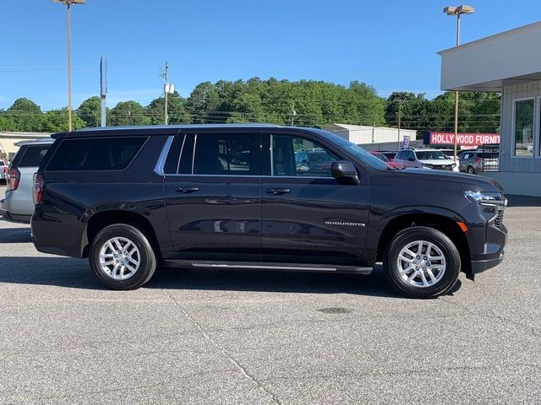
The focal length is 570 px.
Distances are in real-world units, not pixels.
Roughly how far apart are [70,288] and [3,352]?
92.0 inches

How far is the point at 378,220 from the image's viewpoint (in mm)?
6352

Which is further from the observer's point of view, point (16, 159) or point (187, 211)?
point (16, 159)

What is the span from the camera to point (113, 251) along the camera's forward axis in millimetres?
6941

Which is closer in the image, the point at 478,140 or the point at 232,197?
the point at 232,197

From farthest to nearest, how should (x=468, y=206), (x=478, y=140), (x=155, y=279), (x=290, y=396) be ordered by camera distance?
(x=478, y=140), (x=155, y=279), (x=468, y=206), (x=290, y=396)

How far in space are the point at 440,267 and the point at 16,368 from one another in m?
4.34

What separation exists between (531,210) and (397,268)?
35.3ft

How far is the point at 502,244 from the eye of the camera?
21.0ft

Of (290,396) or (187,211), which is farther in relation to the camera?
(187,211)

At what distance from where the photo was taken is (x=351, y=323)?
5.59 metres

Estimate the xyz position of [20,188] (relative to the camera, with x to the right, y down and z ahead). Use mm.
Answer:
(-4610, -257, 10602)

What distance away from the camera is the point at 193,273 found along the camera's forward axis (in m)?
8.07

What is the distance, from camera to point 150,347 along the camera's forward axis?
195 inches

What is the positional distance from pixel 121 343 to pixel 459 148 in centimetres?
6266

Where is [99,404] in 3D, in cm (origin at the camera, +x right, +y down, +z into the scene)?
(-114, 135, 382)

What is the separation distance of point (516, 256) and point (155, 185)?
19.2ft

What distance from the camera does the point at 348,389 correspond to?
159 inches

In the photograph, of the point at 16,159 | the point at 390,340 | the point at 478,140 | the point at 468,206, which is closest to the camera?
the point at 390,340

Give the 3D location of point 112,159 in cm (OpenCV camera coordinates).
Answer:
(-192, -52, 701)

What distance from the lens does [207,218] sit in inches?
262

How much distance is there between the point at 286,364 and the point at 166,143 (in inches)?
135

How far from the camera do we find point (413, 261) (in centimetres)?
641
